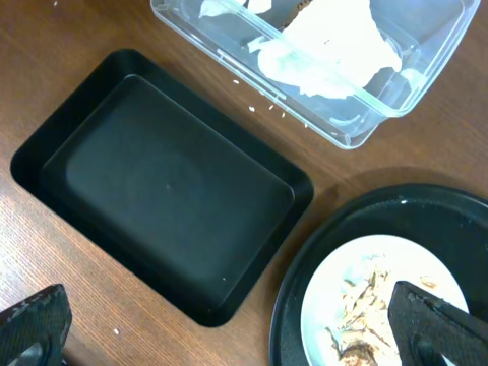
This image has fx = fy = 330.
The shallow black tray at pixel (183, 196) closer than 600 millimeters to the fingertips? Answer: Yes
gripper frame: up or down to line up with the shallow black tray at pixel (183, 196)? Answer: Down
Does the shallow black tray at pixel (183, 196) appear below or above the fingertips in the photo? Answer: Above
